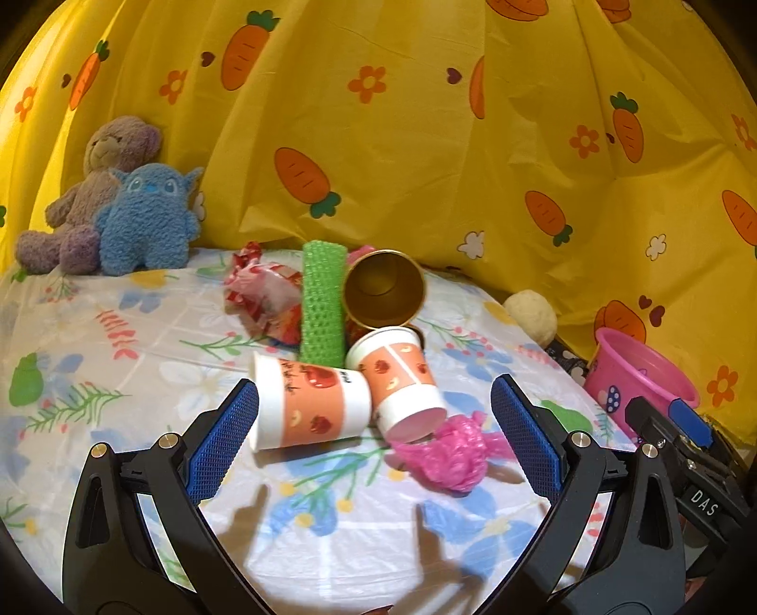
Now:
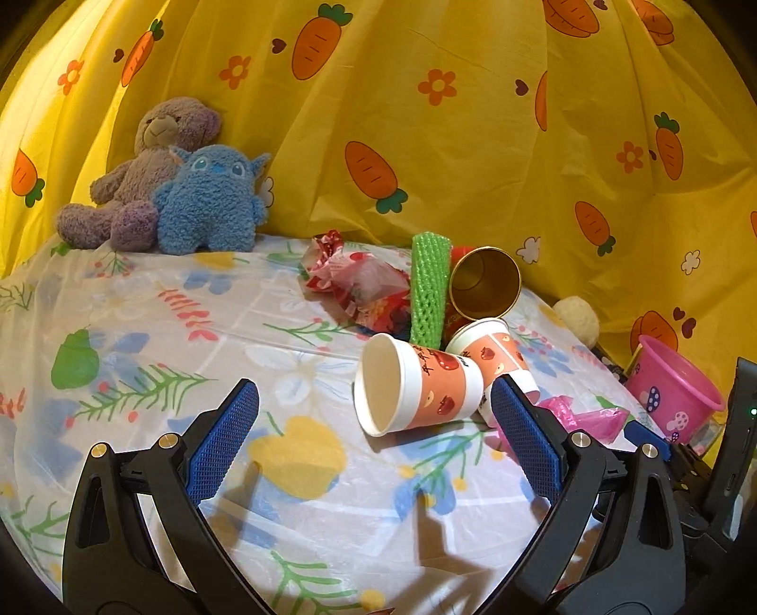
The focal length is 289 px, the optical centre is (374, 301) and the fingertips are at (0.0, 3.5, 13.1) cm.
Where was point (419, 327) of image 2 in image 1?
[308, 340]
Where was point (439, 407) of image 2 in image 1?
[312, 426]
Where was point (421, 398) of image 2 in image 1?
[284, 418]
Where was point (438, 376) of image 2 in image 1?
[306, 395]
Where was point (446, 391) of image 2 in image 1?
[317, 410]
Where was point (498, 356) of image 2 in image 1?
[393, 370]
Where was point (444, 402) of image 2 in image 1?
[317, 421]
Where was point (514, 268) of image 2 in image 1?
[417, 271]
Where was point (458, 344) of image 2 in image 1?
[355, 356]
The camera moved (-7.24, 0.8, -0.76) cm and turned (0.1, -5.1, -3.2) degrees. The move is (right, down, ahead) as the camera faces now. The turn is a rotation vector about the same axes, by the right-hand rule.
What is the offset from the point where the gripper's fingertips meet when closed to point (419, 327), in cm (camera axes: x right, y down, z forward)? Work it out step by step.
Same point in image 1: (308, 340)
Lens distortion: small
Without the rotation = (308, 340) rotated by (-0.1, 5.1, 3.2) degrees = (333, 337)
Parallax in x = 333 − 419 = -86 px
Pixels from centre = 333 − 374 = -41 px
Depth = (focal length × move right − pixels from centre × move ahead) ÷ parallax = (289 × (-7.24) − (-41) × (-0.76)) ÷ (-86) = (-2092.36 − 31.16) ÷ (-86) = -2123.52 ÷ (-86) = 24.7 cm
Right of the camera = (x − centre x) × depth ÷ focal length = (419 − 374) × 24.7 ÷ 289 = 3.8 cm
Down from the camera = (y − centre y) × depth ÷ focal length = (327 − 301) × 24.7 ÷ 289 = 2.2 cm
Offset = (right, down, depth) − fingertips = (3.8, 2.2, 24.7) − (0.0, 3.5, 13.1) = (3.8, -1.3, 11.6) cm
Between the fingers? no
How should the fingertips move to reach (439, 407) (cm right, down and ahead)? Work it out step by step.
Same point in image 1: (312, 426)
Lens distortion: too large to triangulate
Depth by eye ≈ 17.9 cm
Right of the camera ≈ 4.3 cm
Down from the camera ≈ 7.0 cm
Offset = (right, down, depth) − fingertips = (4.3, 7.0, 17.9) − (0.0, 3.5, 13.1) = (4.3, 3.5, 4.8) cm
Between the fingers? no
